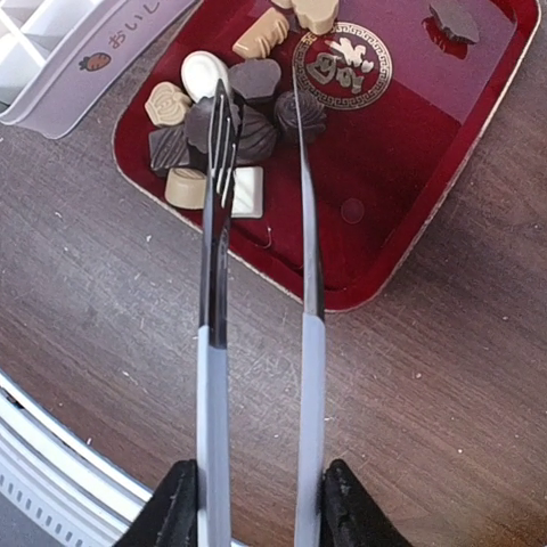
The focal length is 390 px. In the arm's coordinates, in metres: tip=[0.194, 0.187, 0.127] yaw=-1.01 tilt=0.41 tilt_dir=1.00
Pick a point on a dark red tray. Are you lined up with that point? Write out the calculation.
Dark red tray: at (418, 138)
Going straight down, the gripper lands at: (298, 359)
Offset right in the image ≈ 0.068 m
Offset up in the image ≈ 0.118 m
Image right, in the arm's axes = (cos(yaw), sin(yaw)) = (cos(-1.01), sin(-1.01)) = (0.532, -0.847)
Image up, in the arm's axes = (-sin(yaw), cos(yaw)) = (0.847, 0.532)
Move = offset right × image right + offset up × image up = 0.068 × (0.532, -0.847) + 0.118 × (0.847, 0.532) = (0.136, 0.005) m
New position = tip + move = (0.194, 0.187) + (0.136, 0.005) = (0.330, 0.192) m
Length of the move = √(0.136² + 0.005²) = 0.136 m
Lined up (within 0.02 m)? 0.136 ≥ 0.02, so no
